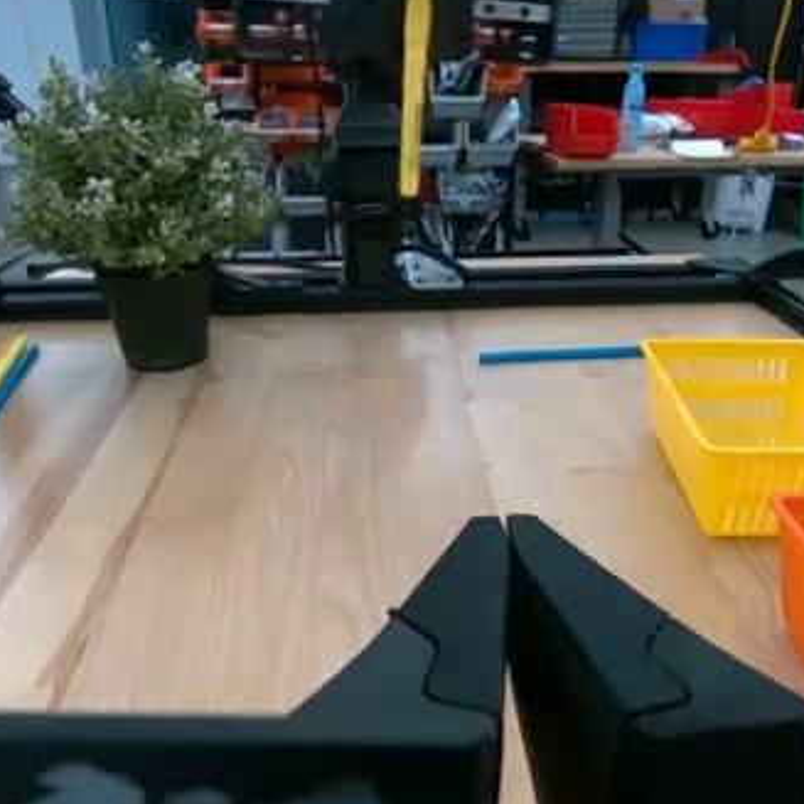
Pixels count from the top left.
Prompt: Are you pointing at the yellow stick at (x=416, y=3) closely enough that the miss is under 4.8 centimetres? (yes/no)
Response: No

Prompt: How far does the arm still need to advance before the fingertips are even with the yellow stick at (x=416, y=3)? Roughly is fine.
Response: The approach depth from the fingertips to the yellow stick at (x=416, y=3) is about 37 centimetres.

